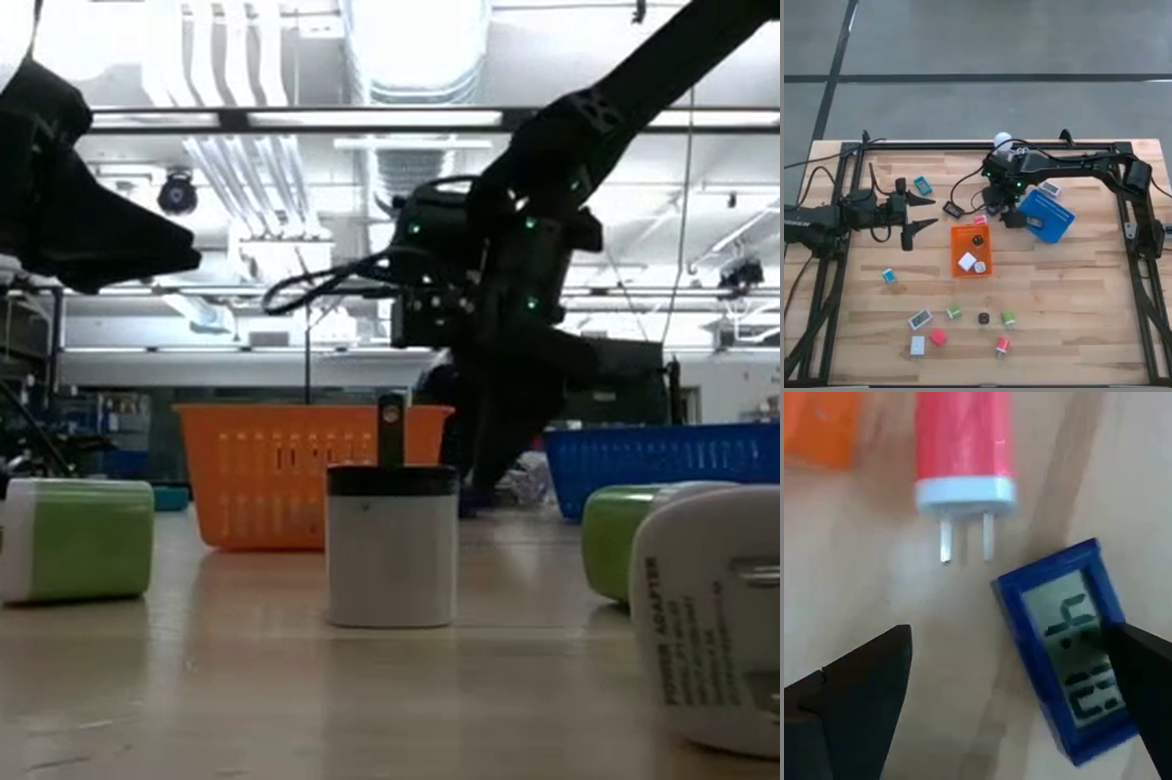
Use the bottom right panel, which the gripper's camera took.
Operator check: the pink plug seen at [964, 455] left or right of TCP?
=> Left
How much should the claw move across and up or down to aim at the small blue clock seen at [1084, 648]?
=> 0.021 m right / 0.003 m down
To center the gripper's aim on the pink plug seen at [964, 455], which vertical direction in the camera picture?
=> Up
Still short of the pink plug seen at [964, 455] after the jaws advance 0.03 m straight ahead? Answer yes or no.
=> No
